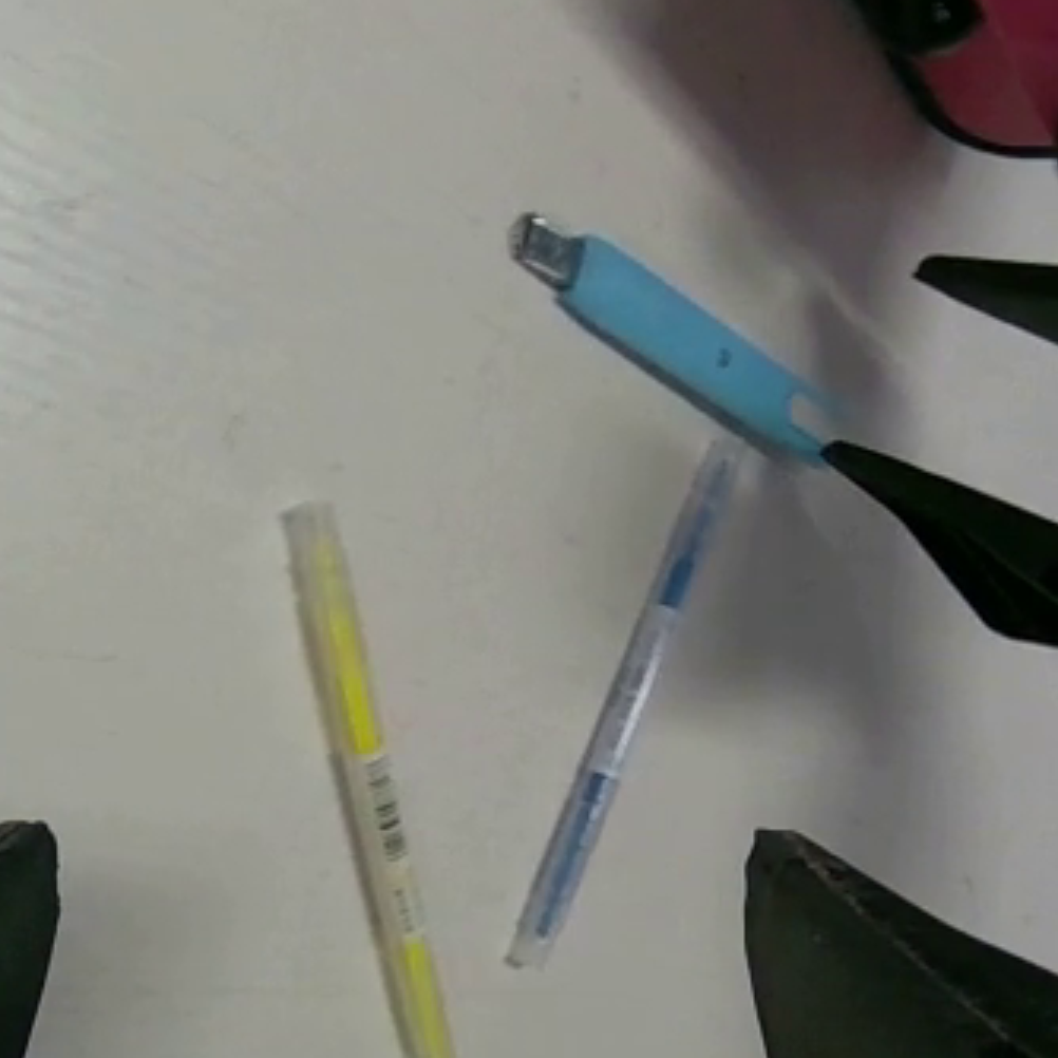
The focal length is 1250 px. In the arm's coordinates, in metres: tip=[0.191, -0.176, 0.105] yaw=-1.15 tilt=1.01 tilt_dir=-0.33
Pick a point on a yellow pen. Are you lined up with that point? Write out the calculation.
Yellow pen: pixel (331, 625)
Spot straight below the gripper: (8, 731)
Gap right in the image ≈ 0.069 m
Gap up in the image ≈ 0.012 m
Image right, in the arm's axes = (cos(yaw), sin(yaw)) = (cos(-1.15), sin(-1.15)) = (0.408, -0.913)
Image up, in the arm's axes = (-sin(yaw), cos(yaw)) = (0.913, 0.408)
Move = gap right × image right + gap up × image up = 0.069 × (0.408, -0.913) + 0.012 × (0.913, 0.408) = (0.039, -0.058) m
New position = tip + move = (0.191, -0.176) + (0.039, -0.058) = (0.230, -0.234) m
Length of the move = √(0.039² + (-0.058)²) = 0.070 m
Lined up (within 0.02 m)? 0.070 ≥ 0.02, so no
